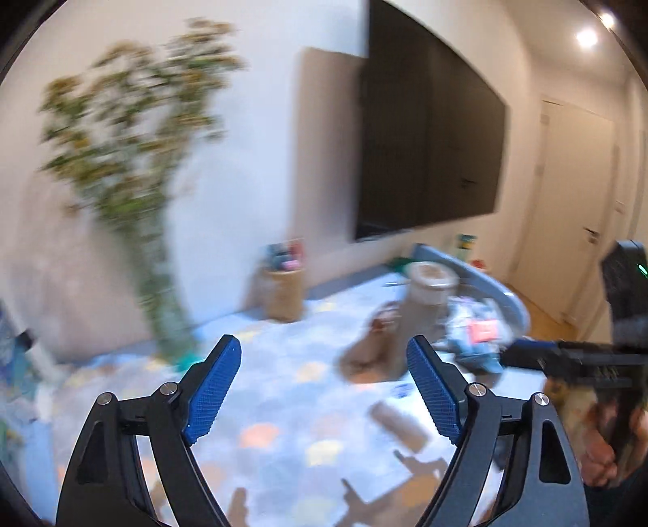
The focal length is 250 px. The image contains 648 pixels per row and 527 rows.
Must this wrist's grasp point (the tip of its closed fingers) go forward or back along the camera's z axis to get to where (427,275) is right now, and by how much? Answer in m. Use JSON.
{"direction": "forward", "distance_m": 0.178}

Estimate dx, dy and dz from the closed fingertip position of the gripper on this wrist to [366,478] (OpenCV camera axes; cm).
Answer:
(5.9, 23.8, 10.7)

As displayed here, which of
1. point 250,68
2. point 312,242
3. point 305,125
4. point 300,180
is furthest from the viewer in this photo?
point 312,242

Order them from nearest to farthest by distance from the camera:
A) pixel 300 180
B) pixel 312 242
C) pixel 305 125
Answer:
pixel 305 125 < pixel 300 180 < pixel 312 242

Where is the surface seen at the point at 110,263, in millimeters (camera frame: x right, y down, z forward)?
(-366, -11, 317)

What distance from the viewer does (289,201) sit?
48.7 cm

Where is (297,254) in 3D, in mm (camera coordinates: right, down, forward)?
(-49, -30, 493)

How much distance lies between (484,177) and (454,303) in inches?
25.71

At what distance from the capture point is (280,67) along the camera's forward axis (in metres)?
0.336

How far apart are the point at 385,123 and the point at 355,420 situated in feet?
1.705

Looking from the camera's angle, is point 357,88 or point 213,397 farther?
point 357,88

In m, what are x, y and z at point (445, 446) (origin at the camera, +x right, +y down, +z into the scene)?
(0.185, 0.264, 0.269)

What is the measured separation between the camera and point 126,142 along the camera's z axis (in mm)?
203

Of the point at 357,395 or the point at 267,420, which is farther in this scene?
the point at 357,395

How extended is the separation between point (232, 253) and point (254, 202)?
0.357ft

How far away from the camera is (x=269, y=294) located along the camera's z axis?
0.476 meters

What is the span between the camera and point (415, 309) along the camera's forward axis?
0.317m

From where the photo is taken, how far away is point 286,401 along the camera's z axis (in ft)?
1.123

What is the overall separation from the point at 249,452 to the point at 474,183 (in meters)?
0.965

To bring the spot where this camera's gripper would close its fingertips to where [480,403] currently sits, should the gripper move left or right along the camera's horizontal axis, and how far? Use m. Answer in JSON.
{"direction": "right", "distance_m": 0.051}

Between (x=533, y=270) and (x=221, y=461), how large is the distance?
9.366ft

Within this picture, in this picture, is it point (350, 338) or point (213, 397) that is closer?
point (213, 397)

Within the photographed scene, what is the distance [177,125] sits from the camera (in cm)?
25.5

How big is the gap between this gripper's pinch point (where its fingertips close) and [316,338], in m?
0.349

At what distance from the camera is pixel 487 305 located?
484 mm

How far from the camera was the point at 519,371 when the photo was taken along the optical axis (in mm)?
386

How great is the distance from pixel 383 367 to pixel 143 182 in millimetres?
469
